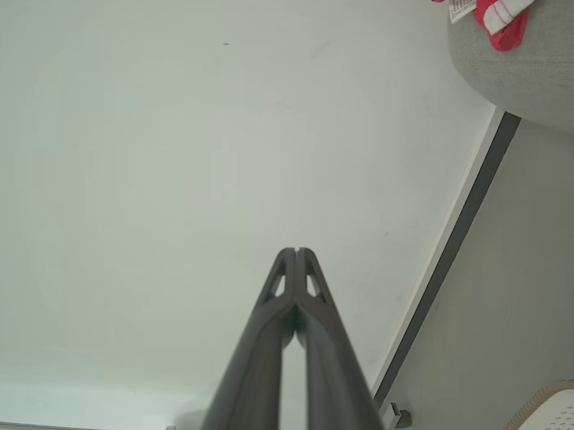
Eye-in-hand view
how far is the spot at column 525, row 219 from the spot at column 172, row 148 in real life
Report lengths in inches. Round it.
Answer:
28
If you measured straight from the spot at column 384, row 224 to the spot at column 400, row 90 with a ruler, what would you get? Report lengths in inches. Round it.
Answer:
11
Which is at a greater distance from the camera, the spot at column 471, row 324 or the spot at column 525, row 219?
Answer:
spot at column 471, row 324
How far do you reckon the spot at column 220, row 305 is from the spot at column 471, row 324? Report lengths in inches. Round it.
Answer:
24
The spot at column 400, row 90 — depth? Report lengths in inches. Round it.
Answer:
22
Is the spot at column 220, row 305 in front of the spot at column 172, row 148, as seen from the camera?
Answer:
No
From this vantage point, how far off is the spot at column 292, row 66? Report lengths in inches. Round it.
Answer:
22
